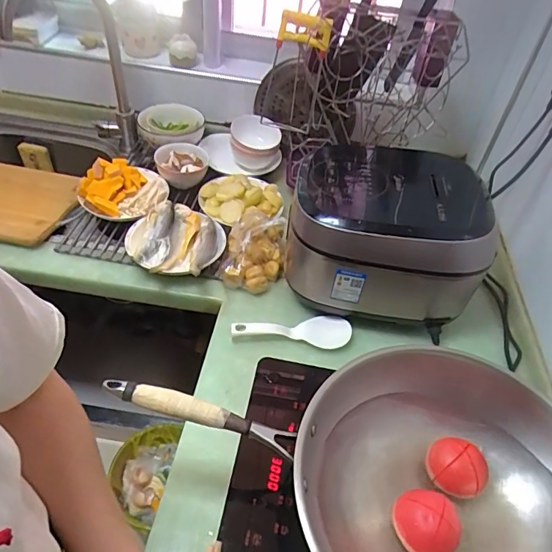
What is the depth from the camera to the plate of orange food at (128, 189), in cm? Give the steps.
Edge pixels: (76, 189), (169, 189)
Real size across the view: about 19.0 cm
Size in pixels = 169 - 76 = 93 px
Focal length: about 460 px
Distance from the camera = focal length * real size / size in pixels = 460 * 19.0 / 93 = 94.0 cm
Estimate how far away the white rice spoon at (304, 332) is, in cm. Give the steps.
Edge pixels: (230, 332), (352, 332)
Real size across the view: about 20.1 cm
Size in pixels = 352 - 230 = 122 px
Distance from the camera = focal length * real size / size in pixels = 460 * 20.1 / 122 = 75.8 cm
